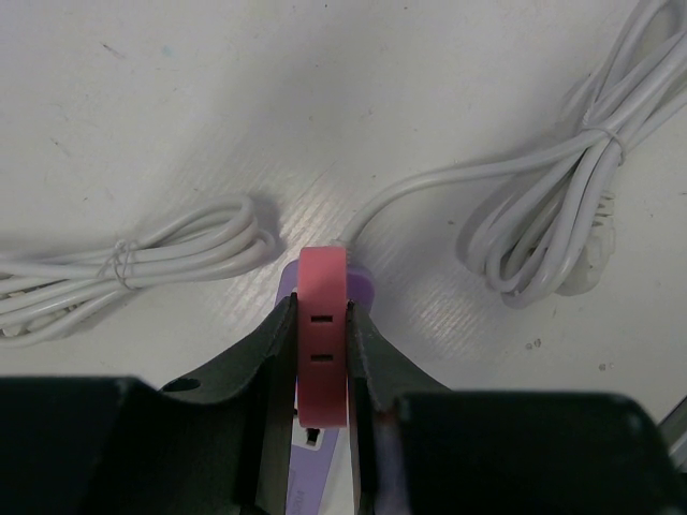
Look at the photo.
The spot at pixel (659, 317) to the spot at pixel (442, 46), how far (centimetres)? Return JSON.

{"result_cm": 19.2}

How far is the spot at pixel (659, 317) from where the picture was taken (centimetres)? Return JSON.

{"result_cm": 23.1}

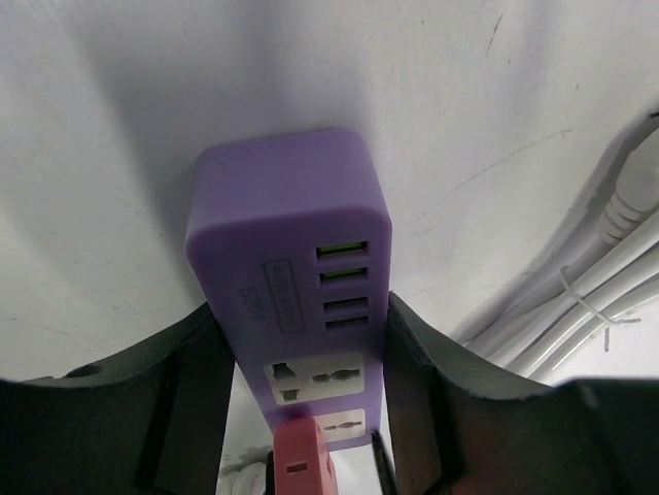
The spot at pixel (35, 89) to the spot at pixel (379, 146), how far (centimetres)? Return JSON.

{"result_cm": 8.3}

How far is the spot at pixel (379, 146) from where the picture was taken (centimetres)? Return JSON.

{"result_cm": 11.5}

